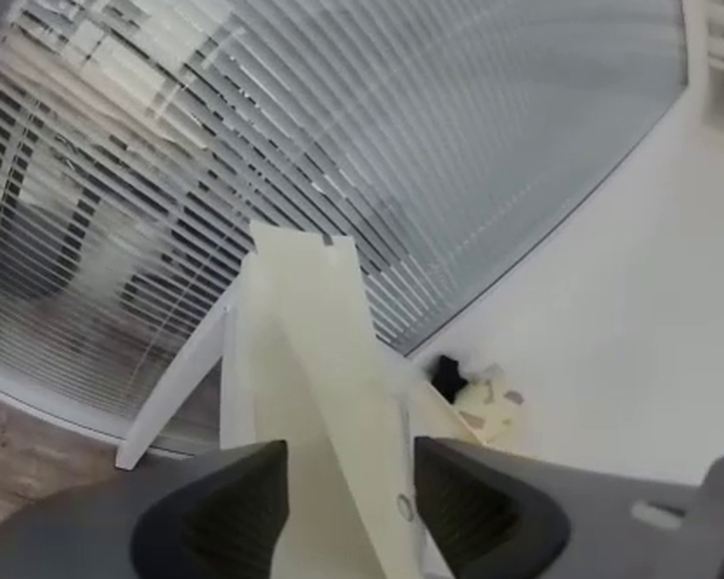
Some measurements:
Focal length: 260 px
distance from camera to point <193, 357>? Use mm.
382 mm.
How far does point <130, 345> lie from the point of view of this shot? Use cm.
40.6 cm.
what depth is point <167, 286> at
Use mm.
381 mm.
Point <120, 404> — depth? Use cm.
46.0 cm.
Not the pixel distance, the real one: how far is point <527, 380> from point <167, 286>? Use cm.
95.0 cm.
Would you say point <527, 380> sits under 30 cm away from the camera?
No.
